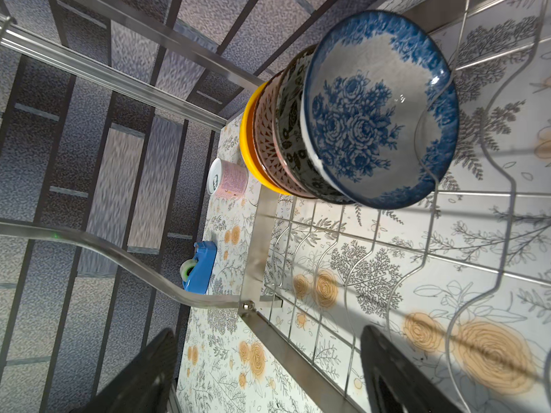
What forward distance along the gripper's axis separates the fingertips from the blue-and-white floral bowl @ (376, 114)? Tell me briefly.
That'd be 148 millimetres.

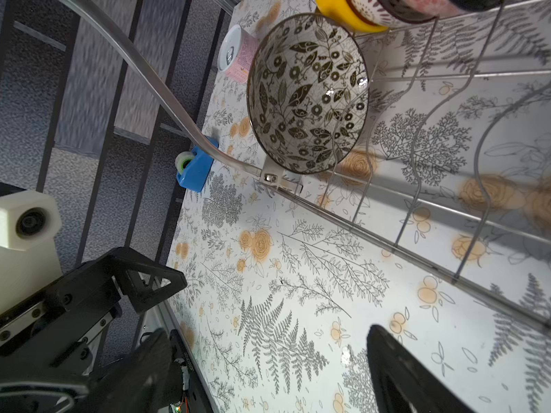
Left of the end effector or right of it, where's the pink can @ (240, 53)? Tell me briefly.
Left, that's it.

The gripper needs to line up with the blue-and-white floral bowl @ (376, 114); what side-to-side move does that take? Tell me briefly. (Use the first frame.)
I'd say 92 millimetres to the right.

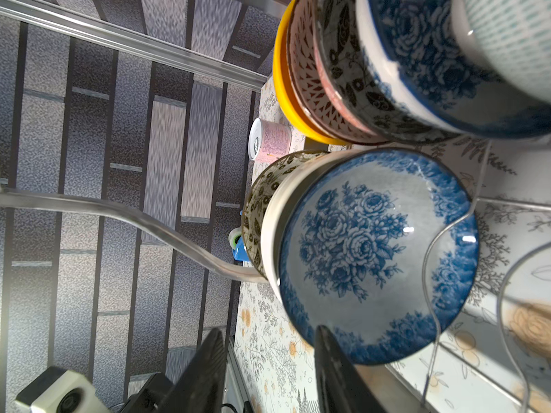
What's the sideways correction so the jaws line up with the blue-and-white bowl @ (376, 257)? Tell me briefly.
Roughly 83 millimetres to the right.

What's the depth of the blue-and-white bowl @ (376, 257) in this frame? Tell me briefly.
I'd say 176 millimetres.

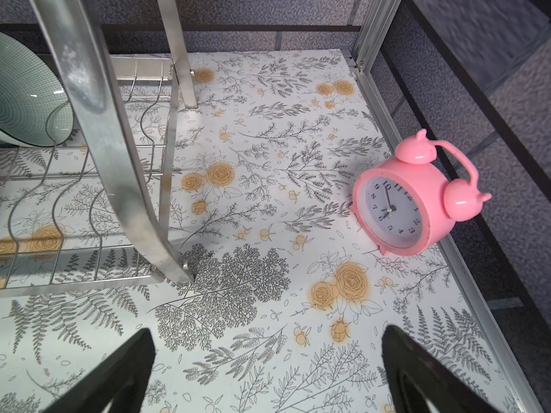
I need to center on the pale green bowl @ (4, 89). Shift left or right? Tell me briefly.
Going by the photo, left.

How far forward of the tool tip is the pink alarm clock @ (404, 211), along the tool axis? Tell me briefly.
Close to 171 millimetres.

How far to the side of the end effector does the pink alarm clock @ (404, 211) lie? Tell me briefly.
Something like 154 millimetres to the right.

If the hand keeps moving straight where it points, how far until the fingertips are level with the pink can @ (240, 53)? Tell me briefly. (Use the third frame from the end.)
392 millimetres forward.

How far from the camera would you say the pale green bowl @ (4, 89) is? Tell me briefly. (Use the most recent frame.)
I'd say 268 millimetres.

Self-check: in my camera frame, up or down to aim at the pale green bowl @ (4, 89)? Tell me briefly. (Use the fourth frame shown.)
Move the hand up.

